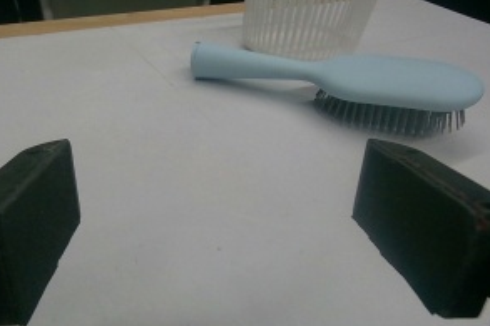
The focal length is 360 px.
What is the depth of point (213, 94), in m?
0.31
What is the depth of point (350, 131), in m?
0.28
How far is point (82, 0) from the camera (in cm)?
156.0
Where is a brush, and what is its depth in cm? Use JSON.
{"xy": [392, 96], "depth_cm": 26.0}
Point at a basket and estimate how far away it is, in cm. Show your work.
Position in the image: (306, 19)
Edge pixels: (243, 21), (367, 21)
Apparent size = 367 - 243 = 124 px
True size ~ 12.1 cm
Distance from the camera = focal length * true size / apparent size = 360 * 12.1 / 124 = 35.1 cm
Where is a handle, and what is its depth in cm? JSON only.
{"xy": [219, 62], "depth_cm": 30.9}
